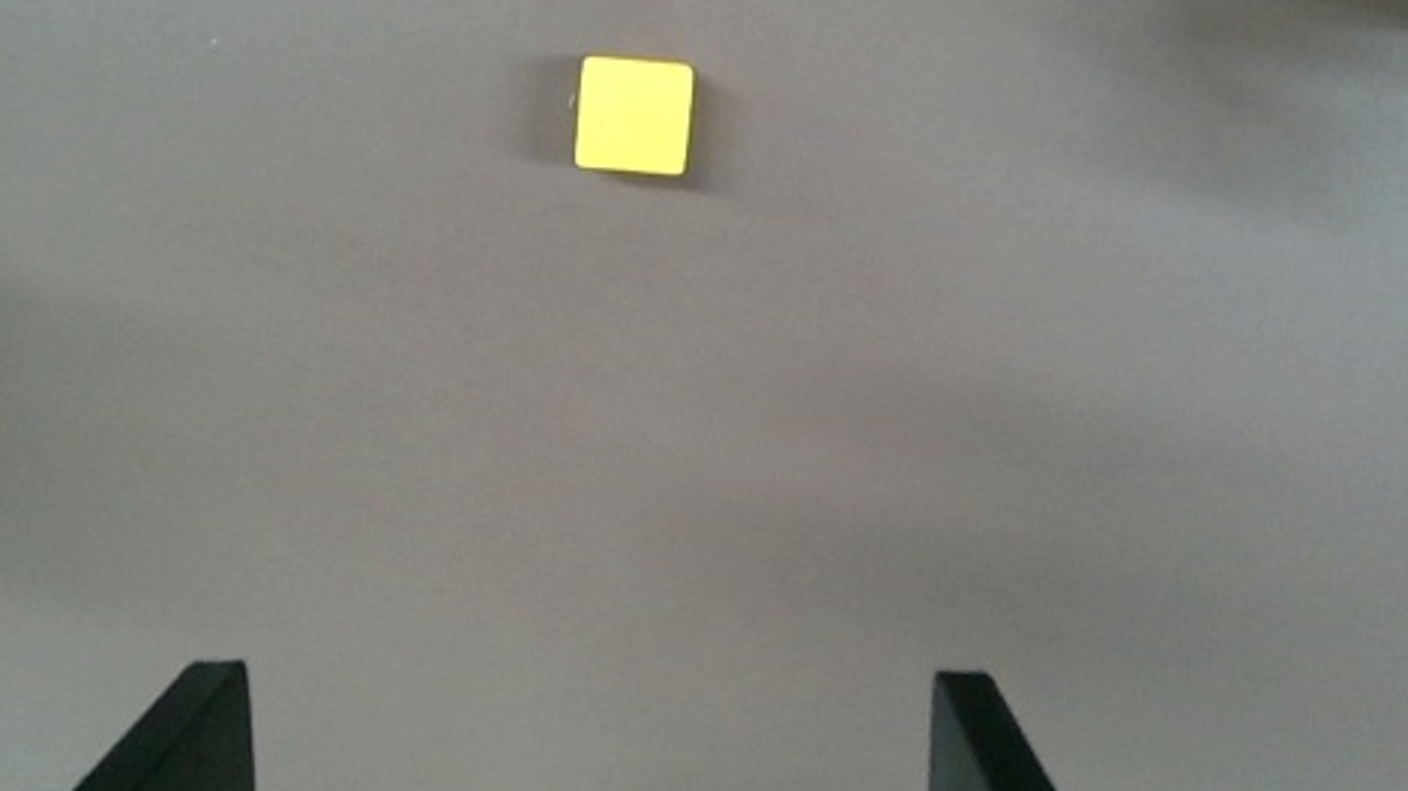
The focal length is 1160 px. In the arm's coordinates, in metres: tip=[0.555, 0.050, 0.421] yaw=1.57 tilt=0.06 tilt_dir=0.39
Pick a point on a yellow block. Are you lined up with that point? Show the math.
Yellow block: pixel (633, 100)
Spot straight below the gripper: (629, 252)
Gap right in the picture ≈ 0.004 m
Gap up in the picture ≈ 0.076 m
Picture right, in the arm's axes = (cos(yaw), sin(yaw)) = (cos(1.57), sin(1.57)) = (0.001, 1.000)
Picture up, in the arm's axes = (-sin(yaw), cos(yaw)) = (-1.000, 0.001)
Move = gap right · picture right + gap up · picture up = 0.004 · (0.001, 1.000) + 0.076 · (-1.000, 0.001) = (-0.076, 0.004) m
Goal = tip + move = (0.555, 0.050) + (-0.076, 0.004) = (0.479, 0.054) m
Distance to move = √((-0.076)² + 0.004²) = 0.076 m
Lined up (within 0.02 m)? 0.076 ≥ 0.02, so no
